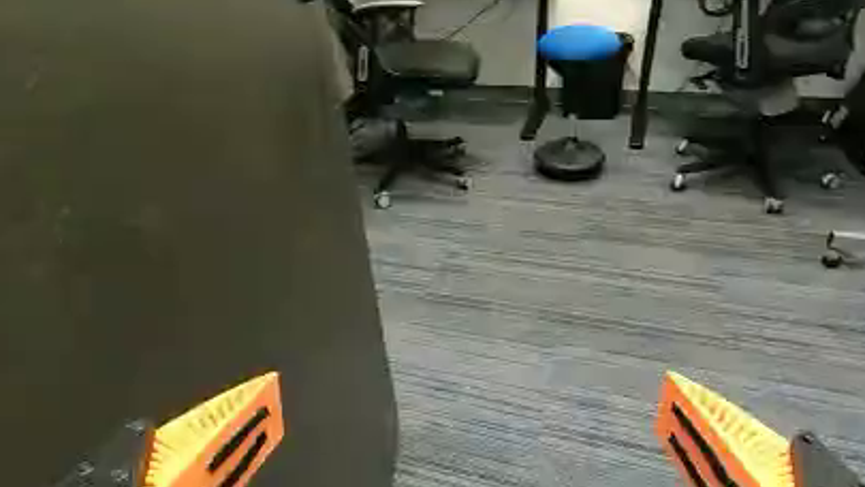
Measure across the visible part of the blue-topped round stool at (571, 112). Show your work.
Actual size ≈ 60.1 cm
Edge pixels: (558, 177), (589, 25)
Apparent size = sqrt((589 - 558)^2 + (177 - 25)^2) = 155 px
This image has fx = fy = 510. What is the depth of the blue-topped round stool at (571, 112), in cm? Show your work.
Depth = focal length * actual size / apparent size = 510 * 60.1 / 155 = 197.7 cm
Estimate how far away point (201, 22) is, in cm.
38.8
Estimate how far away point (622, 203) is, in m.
2.06
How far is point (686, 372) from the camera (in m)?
1.34
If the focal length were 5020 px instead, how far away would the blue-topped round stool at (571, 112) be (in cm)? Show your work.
Depth = focal length * actual size / apparent size = 5020 * 60.1 / 155 = 1946.5 cm
